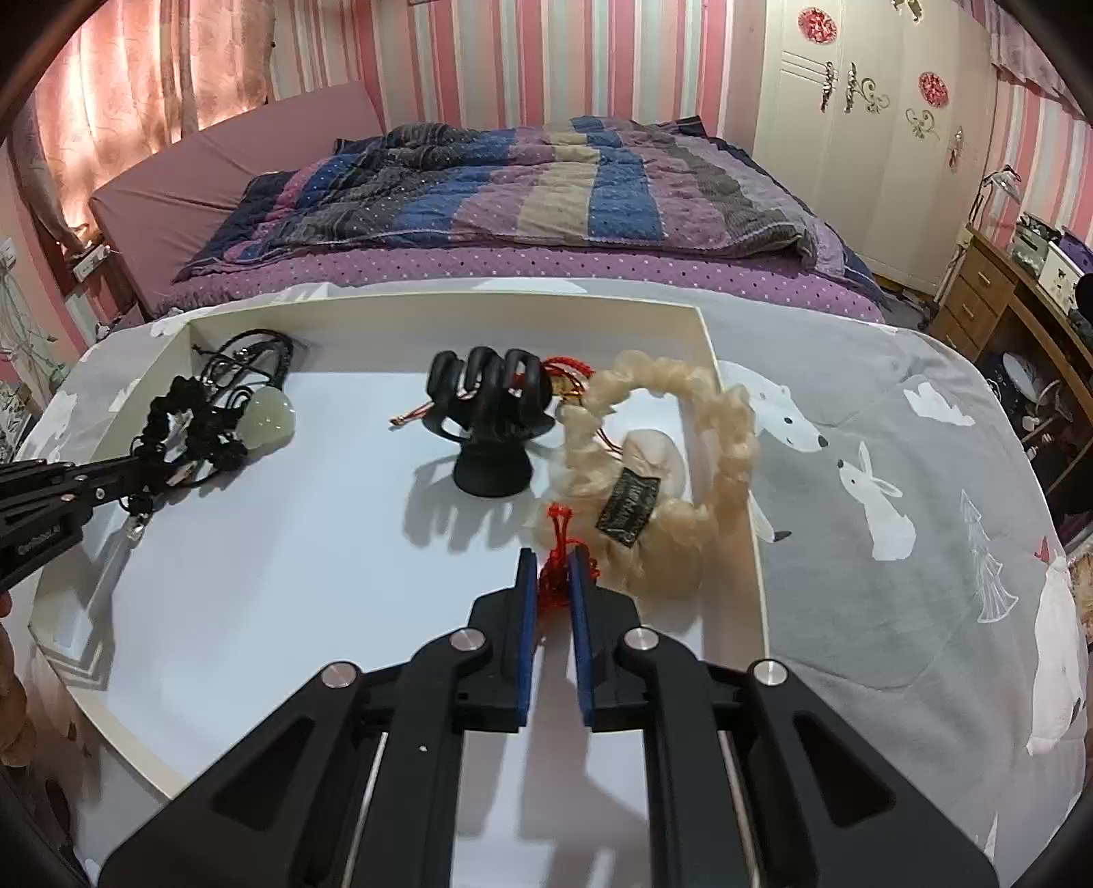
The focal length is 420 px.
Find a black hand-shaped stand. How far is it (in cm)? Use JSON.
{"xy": [503, 402], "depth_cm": 14.0}
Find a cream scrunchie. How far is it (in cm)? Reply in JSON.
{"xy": [662, 562], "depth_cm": 13.1}
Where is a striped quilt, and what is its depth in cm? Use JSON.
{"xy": [586, 180], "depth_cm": 101.8}
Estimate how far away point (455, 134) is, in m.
1.244
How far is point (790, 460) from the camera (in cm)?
16.6
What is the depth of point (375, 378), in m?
0.203
